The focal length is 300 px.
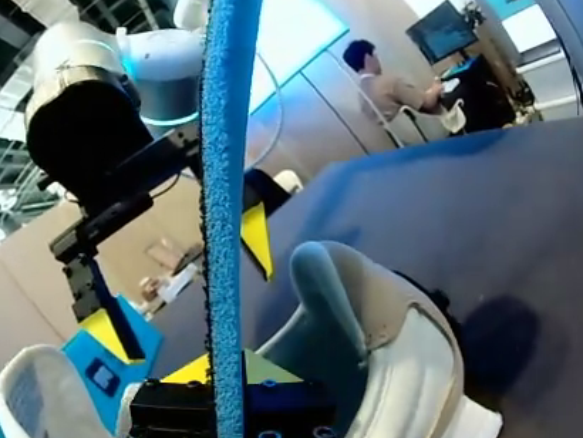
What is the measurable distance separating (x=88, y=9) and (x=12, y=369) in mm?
6588

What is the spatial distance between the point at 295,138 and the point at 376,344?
2086 mm

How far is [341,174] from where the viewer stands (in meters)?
0.745

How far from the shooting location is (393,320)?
84mm

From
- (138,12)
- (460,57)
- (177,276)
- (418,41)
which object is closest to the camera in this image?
(177,276)

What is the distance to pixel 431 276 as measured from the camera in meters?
0.228

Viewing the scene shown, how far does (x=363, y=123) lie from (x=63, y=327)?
274.9cm

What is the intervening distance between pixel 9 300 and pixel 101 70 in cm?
237.0

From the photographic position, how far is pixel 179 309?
708 millimetres

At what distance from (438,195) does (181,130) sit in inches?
11.26

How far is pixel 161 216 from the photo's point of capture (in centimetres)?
220.7

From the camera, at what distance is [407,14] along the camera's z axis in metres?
2.071

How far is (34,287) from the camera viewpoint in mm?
1641

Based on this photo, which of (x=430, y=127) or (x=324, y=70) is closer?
(x=430, y=127)

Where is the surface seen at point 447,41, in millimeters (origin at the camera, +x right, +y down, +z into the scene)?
(1295, -1373, 1839)

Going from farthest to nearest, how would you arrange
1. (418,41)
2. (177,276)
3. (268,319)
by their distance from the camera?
(418,41) > (177,276) > (268,319)

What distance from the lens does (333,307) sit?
0.101 meters

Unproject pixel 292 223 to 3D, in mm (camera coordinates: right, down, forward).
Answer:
(2, 11, 680)

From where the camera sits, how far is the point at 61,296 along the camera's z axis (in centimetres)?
180.2

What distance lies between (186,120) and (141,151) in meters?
0.181

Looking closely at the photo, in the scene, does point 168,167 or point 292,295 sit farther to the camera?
point 292,295

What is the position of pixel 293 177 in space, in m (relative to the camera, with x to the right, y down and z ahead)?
(0.018, -0.273, 1.957)

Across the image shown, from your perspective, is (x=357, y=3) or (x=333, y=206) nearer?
(x=333, y=206)
